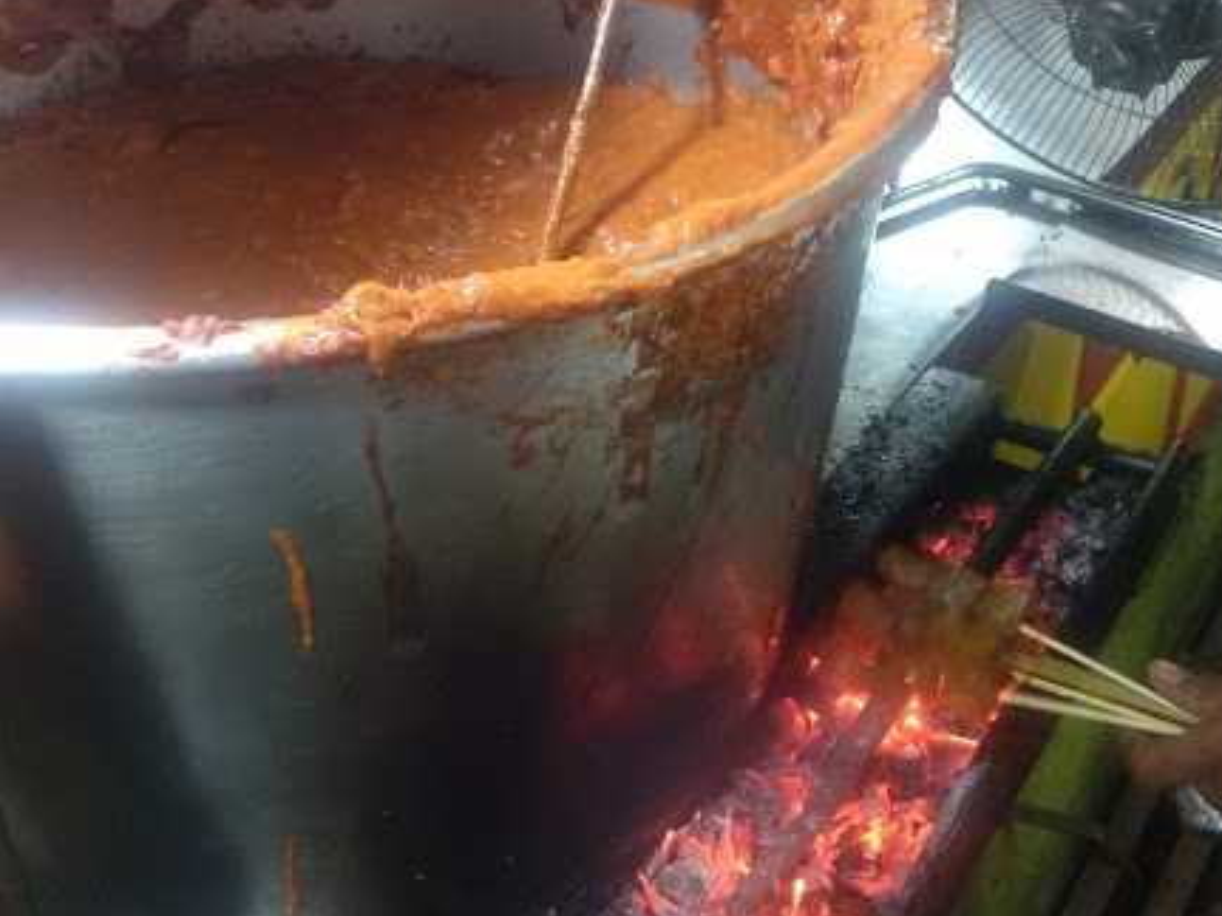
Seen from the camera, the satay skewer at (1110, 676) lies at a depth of 965 mm.
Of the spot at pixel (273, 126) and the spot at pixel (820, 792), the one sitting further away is the spot at pixel (273, 126).
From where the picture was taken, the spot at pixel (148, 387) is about 614 mm away.
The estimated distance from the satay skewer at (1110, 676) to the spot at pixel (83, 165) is 588 mm.
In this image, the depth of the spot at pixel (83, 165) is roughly 1047 mm.
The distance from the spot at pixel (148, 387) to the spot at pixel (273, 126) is 488 mm.
